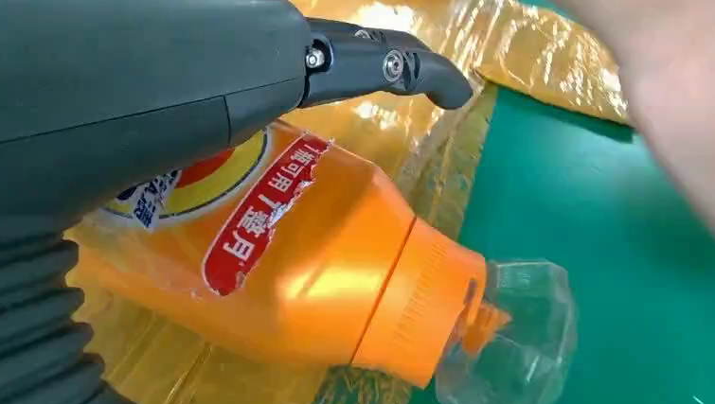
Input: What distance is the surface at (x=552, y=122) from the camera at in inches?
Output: 8.2 inches.
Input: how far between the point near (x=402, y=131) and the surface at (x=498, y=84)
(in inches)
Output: 2.7 inches.
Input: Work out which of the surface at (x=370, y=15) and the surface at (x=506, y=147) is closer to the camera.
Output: The surface at (x=506, y=147).
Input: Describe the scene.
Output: An orange plastic bottle with a clear cap lies on its side on shiny yellowish plastic, over a green surface. A dark grey gripper with a ribbed part reaches in from the left. A blurry, skin-coloured shape is at the upper right.
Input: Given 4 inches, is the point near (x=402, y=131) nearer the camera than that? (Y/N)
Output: N.
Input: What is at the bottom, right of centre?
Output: It is a clear, faceted plastic cap.
